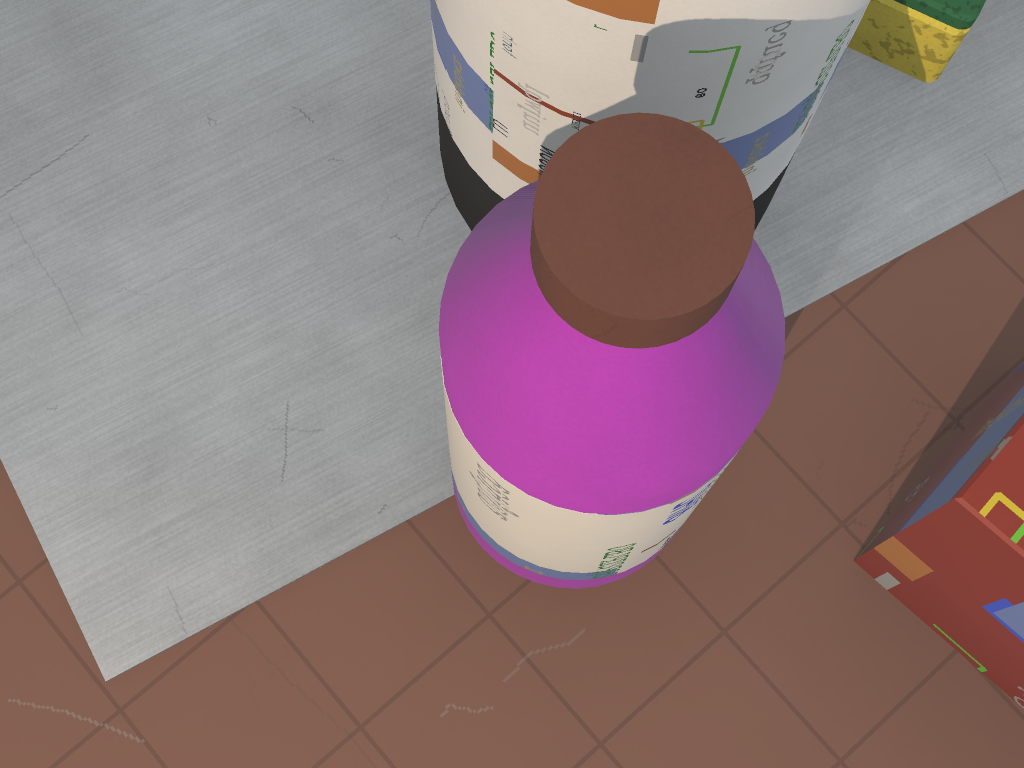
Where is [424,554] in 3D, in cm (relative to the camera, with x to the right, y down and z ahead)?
(-2.1, 4.1, 34.6)

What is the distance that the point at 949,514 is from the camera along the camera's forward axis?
0.921 ft

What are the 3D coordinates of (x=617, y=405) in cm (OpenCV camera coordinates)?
(1.6, 0.3, 21.9)

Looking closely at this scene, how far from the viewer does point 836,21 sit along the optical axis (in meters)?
0.252

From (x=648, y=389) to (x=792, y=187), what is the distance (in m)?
0.172

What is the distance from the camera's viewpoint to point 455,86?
0.991 feet

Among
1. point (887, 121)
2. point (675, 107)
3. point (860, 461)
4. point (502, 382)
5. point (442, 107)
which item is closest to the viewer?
point (502, 382)

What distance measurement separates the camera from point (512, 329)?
22.1cm

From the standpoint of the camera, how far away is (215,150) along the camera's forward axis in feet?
1.221

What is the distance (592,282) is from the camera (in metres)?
0.194

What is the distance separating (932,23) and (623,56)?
0.144 m

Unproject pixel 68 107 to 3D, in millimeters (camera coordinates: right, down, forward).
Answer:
(-114, -71, 374)

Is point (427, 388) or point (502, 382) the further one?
point (427, 388)

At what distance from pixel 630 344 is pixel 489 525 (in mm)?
112

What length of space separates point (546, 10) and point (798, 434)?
15.2 centimetres

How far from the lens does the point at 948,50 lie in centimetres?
36.3

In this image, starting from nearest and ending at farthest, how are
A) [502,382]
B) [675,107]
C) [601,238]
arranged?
[601,238], [502,382], [675,107]

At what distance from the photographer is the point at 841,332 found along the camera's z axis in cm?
36.3

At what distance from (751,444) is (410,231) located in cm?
10.0

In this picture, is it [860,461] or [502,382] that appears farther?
[860,461]

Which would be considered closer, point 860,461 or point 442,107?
point 442,107

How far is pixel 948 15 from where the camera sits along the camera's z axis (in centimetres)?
35.0
